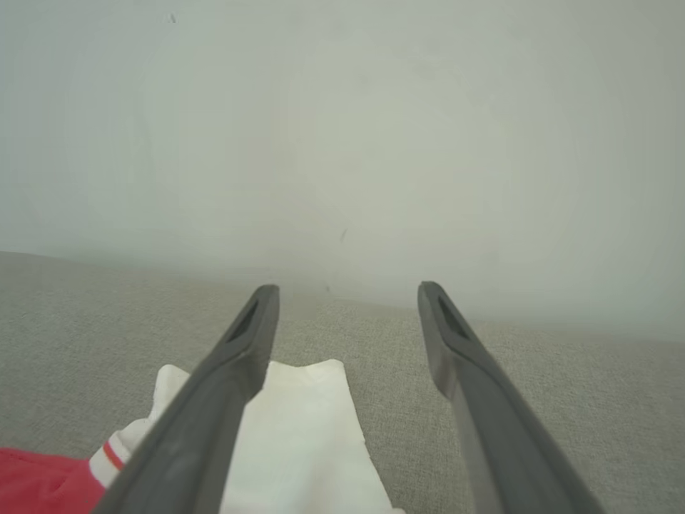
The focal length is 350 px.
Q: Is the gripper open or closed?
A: The gripper is open.
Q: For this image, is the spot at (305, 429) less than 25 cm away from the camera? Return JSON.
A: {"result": true}
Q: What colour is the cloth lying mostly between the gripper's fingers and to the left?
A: White and red
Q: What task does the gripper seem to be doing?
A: It seems to be getting ready to pick up or handle a piece of cloth or clothing.
